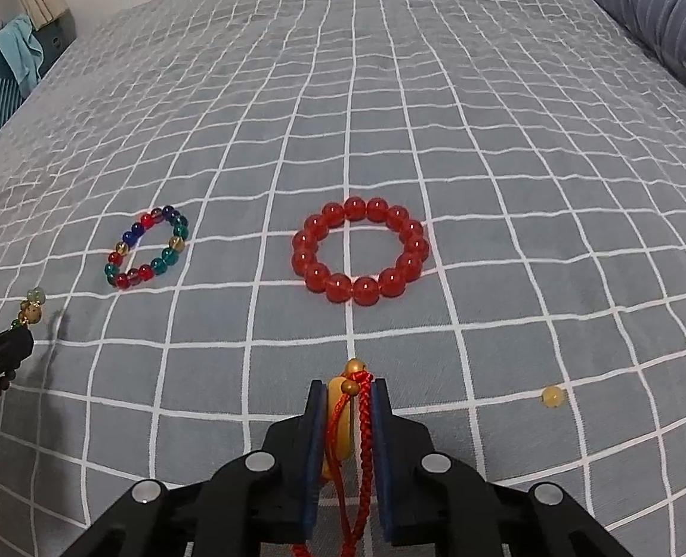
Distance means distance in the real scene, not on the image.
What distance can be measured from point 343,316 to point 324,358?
24mm

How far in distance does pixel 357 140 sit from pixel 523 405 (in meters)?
0.219

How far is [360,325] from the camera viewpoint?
172mm

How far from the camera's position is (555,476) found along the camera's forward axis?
121 millimetres

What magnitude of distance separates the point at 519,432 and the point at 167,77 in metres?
0.590

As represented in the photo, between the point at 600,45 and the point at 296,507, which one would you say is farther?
the point at 600,45

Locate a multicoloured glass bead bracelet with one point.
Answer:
(145, 254)

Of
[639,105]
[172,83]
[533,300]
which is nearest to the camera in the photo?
[533,300]

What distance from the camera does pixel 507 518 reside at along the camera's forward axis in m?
0.056

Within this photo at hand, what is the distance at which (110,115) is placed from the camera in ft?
1.324

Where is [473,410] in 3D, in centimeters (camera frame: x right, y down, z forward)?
(5.5, 5.5, 14.2)

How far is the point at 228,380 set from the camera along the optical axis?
6.41 inches

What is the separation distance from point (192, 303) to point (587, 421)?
211mm

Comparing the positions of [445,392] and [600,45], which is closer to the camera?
[445,392]

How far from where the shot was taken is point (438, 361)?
156mm

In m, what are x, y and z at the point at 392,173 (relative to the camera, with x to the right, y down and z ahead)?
(0.033, -0.072, 0.241)

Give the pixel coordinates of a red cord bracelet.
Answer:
(364, 438)

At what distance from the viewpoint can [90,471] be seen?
0.455 ft

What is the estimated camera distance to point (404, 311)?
6.85 inches

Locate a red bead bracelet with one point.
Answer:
(360, 251)
